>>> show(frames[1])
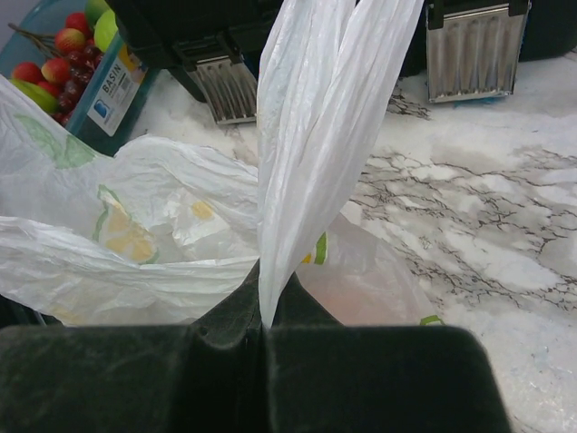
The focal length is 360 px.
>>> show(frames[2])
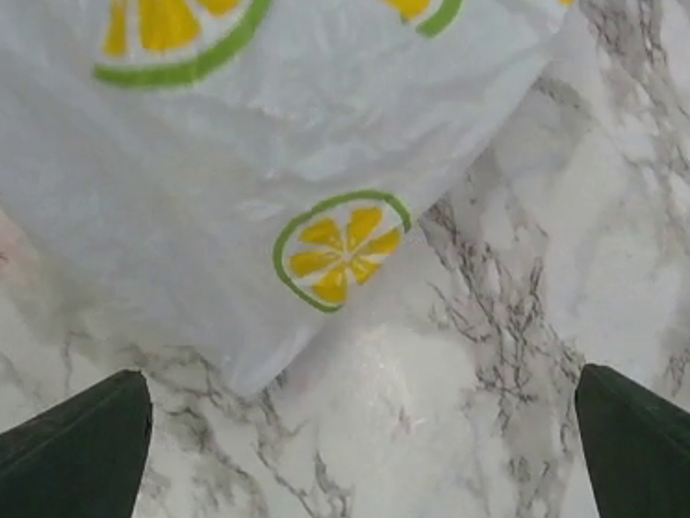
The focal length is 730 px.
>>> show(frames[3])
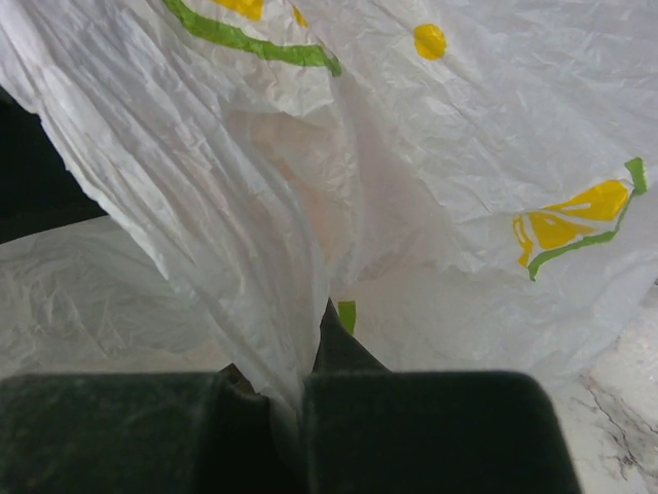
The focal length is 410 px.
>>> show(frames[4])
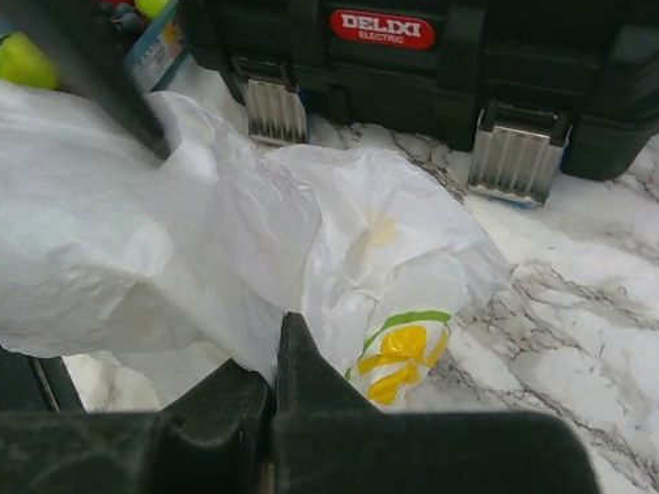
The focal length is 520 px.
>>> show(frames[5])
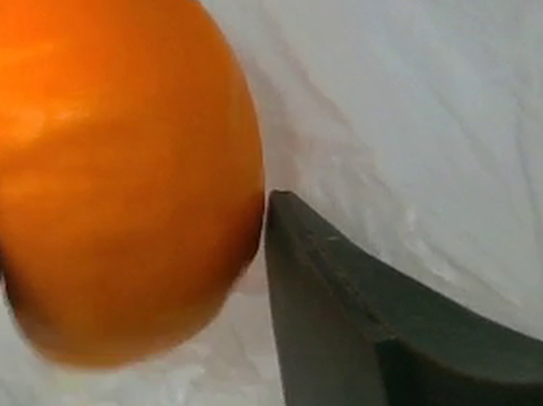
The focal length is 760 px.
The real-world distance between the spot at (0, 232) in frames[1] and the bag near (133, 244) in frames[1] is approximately 6 cm.
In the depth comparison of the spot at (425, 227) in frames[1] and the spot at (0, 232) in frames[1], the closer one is the spot at (0, 232) in frames[1].
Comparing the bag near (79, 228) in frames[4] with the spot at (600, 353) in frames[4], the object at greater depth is the spot at (600, 353) in frames[4].
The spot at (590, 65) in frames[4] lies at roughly 33 cm from the camera.
